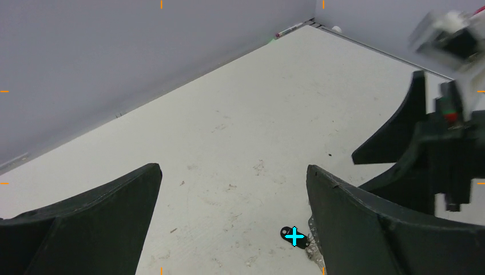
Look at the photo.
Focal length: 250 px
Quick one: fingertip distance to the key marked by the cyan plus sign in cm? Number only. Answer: 29.1
